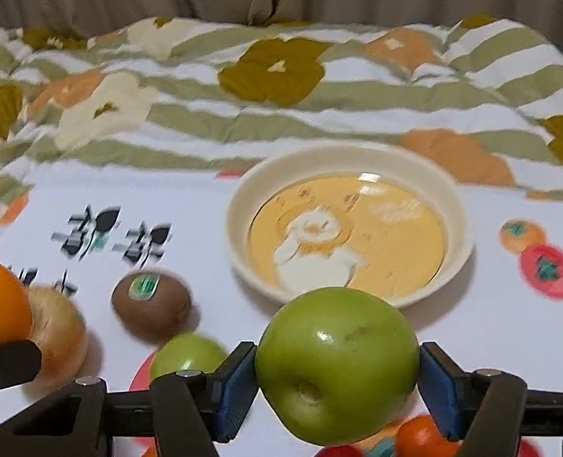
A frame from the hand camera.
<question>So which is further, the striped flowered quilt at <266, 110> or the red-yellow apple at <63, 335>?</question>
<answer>the striped flowered quilt</answer>
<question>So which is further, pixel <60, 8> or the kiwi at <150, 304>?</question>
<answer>pixel <60, 8></answer>
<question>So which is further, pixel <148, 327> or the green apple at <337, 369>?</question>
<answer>pixel <148, 327></answer>
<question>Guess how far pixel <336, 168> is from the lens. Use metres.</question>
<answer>0.438 metres</answer>
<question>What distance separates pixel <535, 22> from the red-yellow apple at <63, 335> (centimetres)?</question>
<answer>149.6 centimetres</answer>
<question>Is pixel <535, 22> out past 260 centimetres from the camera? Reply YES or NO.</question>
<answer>NO</answer>
